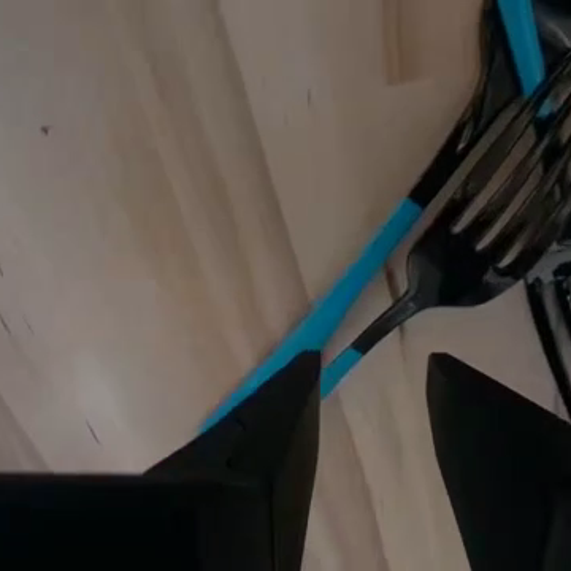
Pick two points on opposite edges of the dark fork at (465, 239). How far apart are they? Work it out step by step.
True span ≈ 2.1 cm
Edges: (436, 217), (520, 281)
Apparent span = √((520 − 436)² + (281 − 217)²) = 106 px
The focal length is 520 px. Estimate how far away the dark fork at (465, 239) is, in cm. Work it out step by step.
Distance = focal length × true span ÷ apparent span = 520 × 2.1 ÷ 106 = 10.3 cm
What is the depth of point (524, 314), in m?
0.123
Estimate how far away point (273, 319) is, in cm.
13.4
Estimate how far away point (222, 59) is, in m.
0.107
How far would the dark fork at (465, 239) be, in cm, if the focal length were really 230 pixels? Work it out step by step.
Distance = focal length × true span ÷ apparent span = 230 × 2.1 ÷ 106 = 4.6 cm
